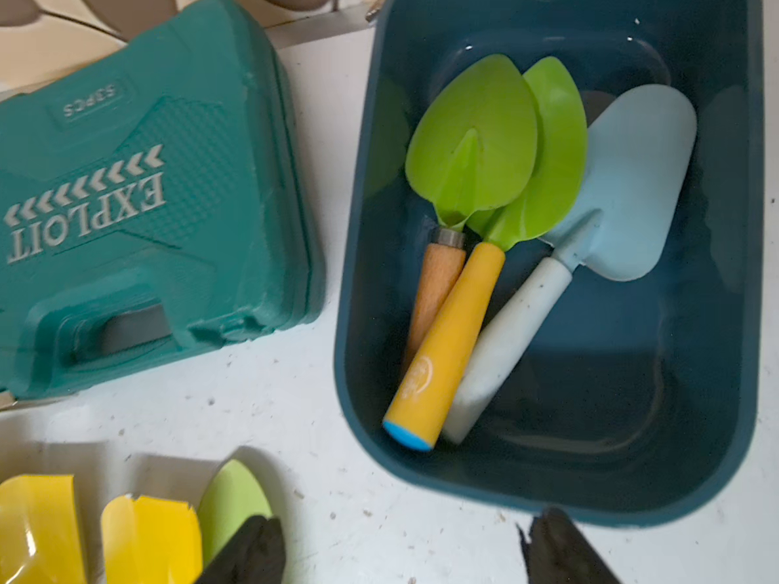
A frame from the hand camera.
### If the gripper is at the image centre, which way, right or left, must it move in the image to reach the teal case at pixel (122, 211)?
Left.

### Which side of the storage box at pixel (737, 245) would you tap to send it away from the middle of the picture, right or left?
Left.

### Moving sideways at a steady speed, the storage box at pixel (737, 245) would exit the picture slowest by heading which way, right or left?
Left.

